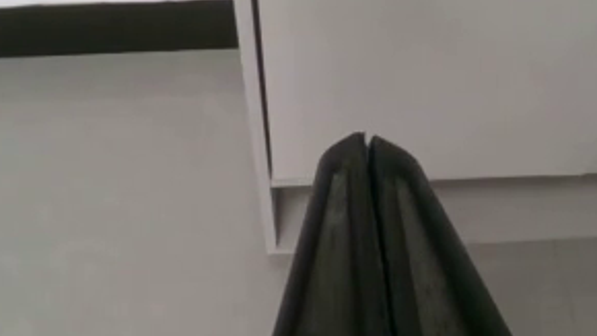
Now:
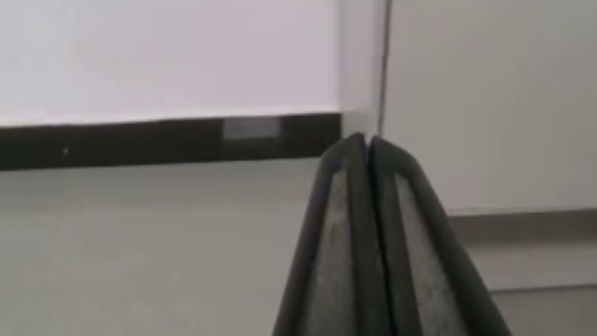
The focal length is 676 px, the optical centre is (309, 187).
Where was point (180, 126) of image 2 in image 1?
[50, 14]
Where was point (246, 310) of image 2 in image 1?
[126, 265]
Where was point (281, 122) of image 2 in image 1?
[181, 10]
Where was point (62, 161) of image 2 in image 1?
out of view
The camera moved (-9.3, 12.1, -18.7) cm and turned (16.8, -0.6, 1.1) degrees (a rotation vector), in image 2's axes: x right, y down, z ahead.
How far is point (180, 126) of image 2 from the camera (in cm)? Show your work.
Same point in image 1: (50, 14)
Lens distortion: small
With the camera's turn undone = (50, 14) rotated by (-16.8, 0.6, -1.1) degrees = (64, 221)
Disparity in x = 64 - 180 = -116 px
Pixels from centre = 64 - 309 = -245 px
Depth = (focal length * move right - pixels from centre * move ahead) / disparity = (676 * (-9.3) - (-245) * (-18.7)) / (-116) = (-6286.8 - 4581.5) / (-116) = -10868.3 / (-116) = 93.7 cm
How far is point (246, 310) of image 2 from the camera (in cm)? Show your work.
Same point in image 1: (126, 265)
Lens distortion: small
With the camera's turn undone = (126, 265) rotated by (-16.8, 0.6, -1.1) degrees = (122, 483)
Disparity in y = 483 - 310 = 173 px
Pixels from centre = 483 - 187 = 296 px
Depth = (focal length * move down - pixels from centre * move ahead) / disparity = (676 * 12.1 - 296 * (-18.7)) / 173 = (8179.6 - (-5535.2)) / 173 = 13714.8 / 173 = 79.3 cm
